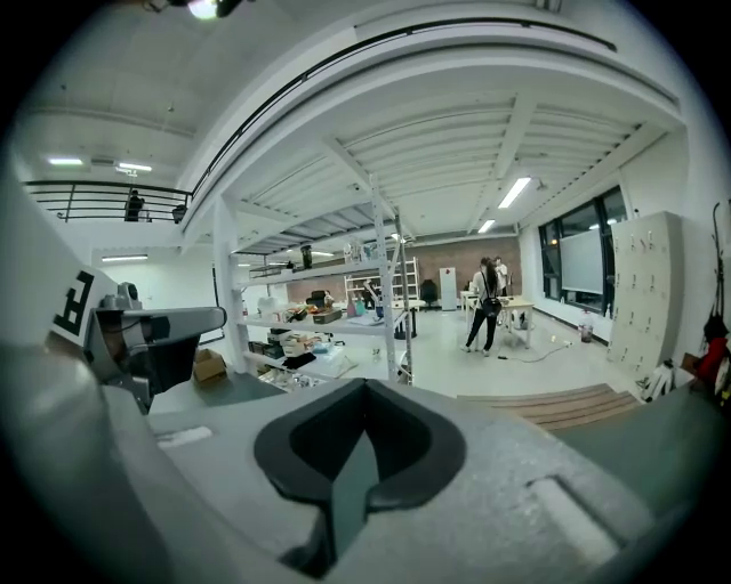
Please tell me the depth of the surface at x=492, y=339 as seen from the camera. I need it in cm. 226.6 cm
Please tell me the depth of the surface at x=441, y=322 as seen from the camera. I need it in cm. 439.5 cm
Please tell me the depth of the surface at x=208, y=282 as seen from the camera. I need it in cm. 408.9 cm
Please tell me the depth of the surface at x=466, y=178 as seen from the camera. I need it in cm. 229.0 cm
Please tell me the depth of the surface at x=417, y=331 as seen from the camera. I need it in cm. 394.3 cm
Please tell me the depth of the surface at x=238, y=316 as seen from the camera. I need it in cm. 184.5 cm
